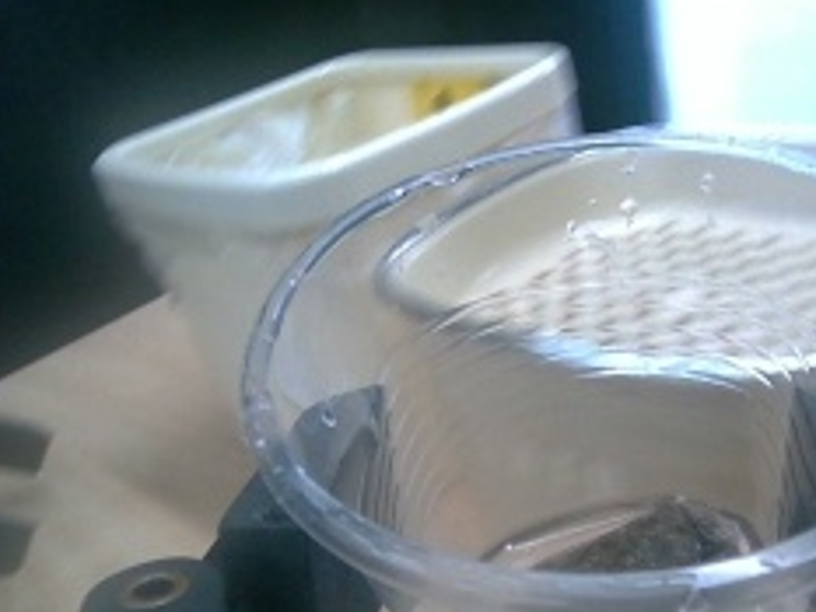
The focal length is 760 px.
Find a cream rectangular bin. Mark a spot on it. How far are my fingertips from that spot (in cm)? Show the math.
Where the fingertips would meet: pixel (584, 442), depth ≈ 11.2 cm
Cream rectangular bin: pixel (222, 183), depth ≈ 25.1 cm
Forward = object depth - fingertip depth = 25.1 - 11.2 = 13.9 cm
Right of the fingertips ≈ -10.9 cm
Down from the fingertips ≈ -7.8 cm
Straight-line distance = sqrt(forward^2 + right^2 + down^2) = sqrt(13.9^2 + (-10.9)^2 + (-7.8)^2) = 19.3 cm
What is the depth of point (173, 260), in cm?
30.2
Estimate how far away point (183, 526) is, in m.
0.345
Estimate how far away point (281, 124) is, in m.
0.371
